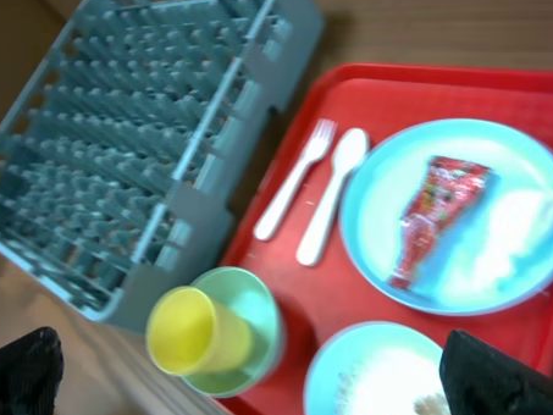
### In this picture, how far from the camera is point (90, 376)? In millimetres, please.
482 mm

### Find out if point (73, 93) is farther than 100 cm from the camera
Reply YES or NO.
NO

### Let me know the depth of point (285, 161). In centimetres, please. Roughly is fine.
47 cm

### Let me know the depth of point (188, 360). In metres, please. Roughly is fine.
0.37 m

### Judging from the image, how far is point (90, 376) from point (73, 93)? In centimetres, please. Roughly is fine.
46 cm

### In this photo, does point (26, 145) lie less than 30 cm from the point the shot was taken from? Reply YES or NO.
NO

